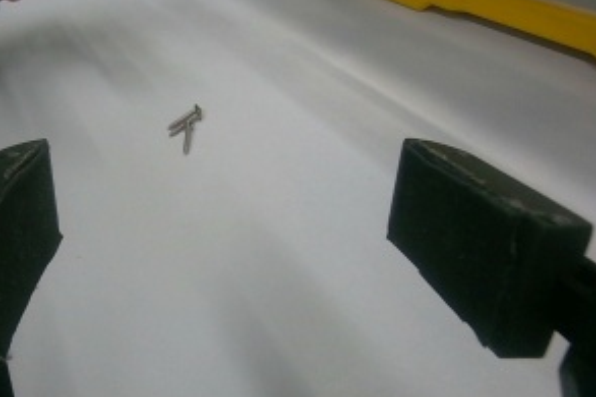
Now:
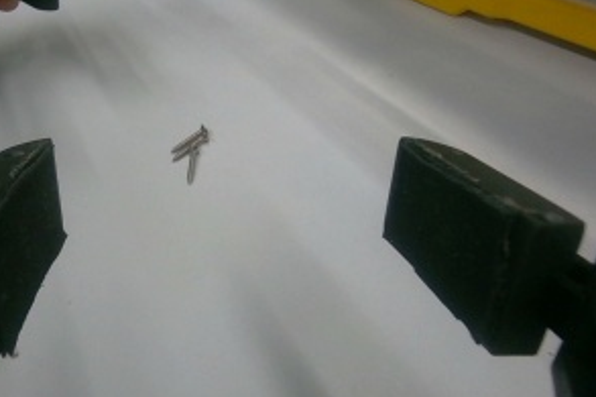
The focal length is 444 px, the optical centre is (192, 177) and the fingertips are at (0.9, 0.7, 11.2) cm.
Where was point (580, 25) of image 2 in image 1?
[528, 15]
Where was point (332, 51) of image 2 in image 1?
[313, 42]
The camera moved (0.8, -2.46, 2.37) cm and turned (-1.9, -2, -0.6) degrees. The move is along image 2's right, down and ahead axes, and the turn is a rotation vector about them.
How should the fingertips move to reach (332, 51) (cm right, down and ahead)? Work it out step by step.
Same point in image 1: (313, 42)
Lens distortion: small
Without the rotation = (313, 42) rotated by (1.9, 2, 0.6) degrees = (333, 26)
Disparity in y = 26 - 51 = -25 px
Pixels from centre = 26 - 177 = -151 px
Depth = (focal length · move down - pixels from centre · move ahead) / disparity = (444 · (-2.46) - (-151) · 2.37) / (-25) = (-1092.24 - (-357.87)) / (-25) = -734.37 / (-25) = 29.4 cm
Right of the camera = (x - centre x) · depth / focal length = (332 - 192) · 29.4 / 444 = 9.3 cm
Down from the camera = (y - centre y) · depth / focal length = (51 - 177) · 29.4 / 444 = -8.3 cm
Offset = (right, down, depth) - fingertips = (9.3, -8.3, 29.4) - (0.9, 0.7, 11.2) = (8.4, -9.0, 18.2) cm
Between the fingers? no
